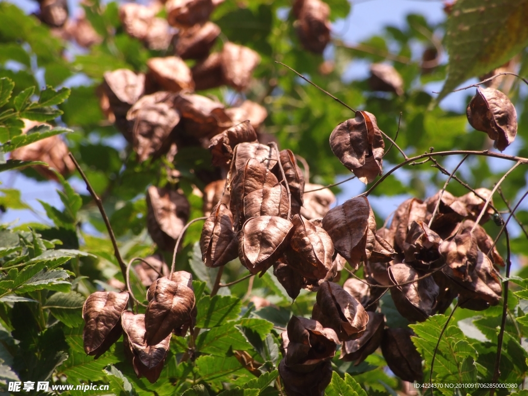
what depth is the dried brown husk near <169, 307> at
Answer in meters. Use a full sentence.
=> The dried brown husk near <169, 307> appears at a camera distance of 0.469 metres.
Quick question, how long is the dried brown husk near <169, 307>? Answer in meters. Use a full sentence.
=> Lengthwise, the dried brown husk near <169, 307> comes in at around 0.042 metres.
Depth of the thin twig near <103, 216> from the viewer? Answer in meters. Use a full sentence.
=> Measured from the camera, the thin twig near <103, 216> is 0.525 metres away.
For a two-finger grasp, how wide is the dried brown husk near <169, 307>? Answer in meters. Use a full sentence.
=> From the image, the width of the dried brown husk near <169, 307> is estimated at 0.027 metres.
